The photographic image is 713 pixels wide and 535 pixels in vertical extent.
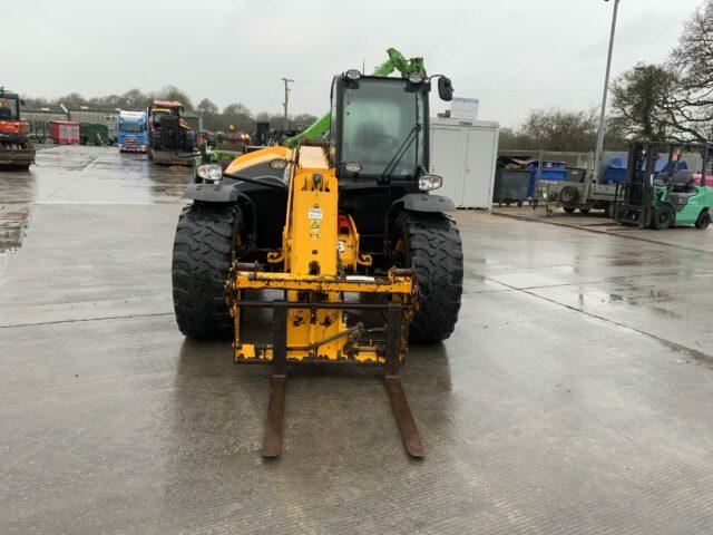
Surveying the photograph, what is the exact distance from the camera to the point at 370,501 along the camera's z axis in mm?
2750

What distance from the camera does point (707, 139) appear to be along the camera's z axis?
2808 cm

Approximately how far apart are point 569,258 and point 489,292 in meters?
3.73

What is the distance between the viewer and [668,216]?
50.3 ft

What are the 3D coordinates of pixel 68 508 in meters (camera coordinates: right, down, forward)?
(-1.32, 1.11, 2.57)

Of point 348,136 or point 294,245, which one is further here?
point 348,136

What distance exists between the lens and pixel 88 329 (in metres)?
4.95

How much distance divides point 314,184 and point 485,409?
204 cm

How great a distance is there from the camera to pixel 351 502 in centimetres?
273

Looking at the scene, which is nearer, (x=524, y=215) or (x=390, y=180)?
(x=390, y=180)

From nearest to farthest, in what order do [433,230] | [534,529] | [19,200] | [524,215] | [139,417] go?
[534,529] → [139,417] → [433,230] → [19,200] → [524,215]

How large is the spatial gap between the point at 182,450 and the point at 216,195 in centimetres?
218

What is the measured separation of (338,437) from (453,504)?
829 millimetres

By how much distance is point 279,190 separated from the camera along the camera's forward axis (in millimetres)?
5133

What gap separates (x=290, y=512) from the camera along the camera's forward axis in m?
2.63

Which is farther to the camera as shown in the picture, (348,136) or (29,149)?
(29,149)

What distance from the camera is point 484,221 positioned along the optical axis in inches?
610

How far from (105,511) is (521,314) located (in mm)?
4662

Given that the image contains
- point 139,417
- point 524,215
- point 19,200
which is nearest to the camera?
point 139,417

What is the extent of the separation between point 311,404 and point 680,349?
12.0ft

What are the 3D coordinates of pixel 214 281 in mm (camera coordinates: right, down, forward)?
(-1103, 108, 4348)

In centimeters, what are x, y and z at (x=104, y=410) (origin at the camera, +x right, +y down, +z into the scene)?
(-158, 90, 351)

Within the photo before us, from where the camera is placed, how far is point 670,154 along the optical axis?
605 inches
